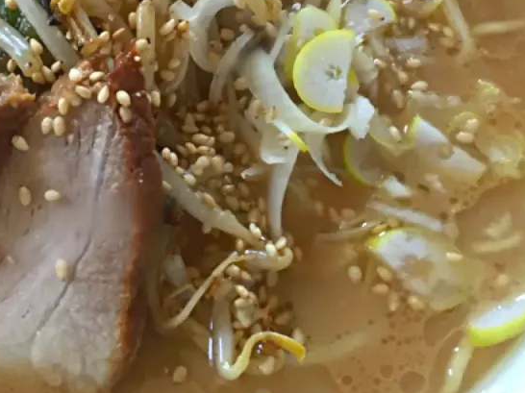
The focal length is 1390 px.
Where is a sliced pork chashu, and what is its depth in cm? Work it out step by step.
Pixel: (64, 244)
Edges: (21, 368), (128, 57)
Span in the image = √((128 - 21)² + (368 - 57)²) = 329 px
Actual span ≈ 6.3 cm
Depth = focal length · actual span / span in the image = 1390 · 6.3 / 329 = 26.6 cm
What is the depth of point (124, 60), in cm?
26.9
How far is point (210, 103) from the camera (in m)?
0.291
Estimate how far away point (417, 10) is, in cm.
30.7
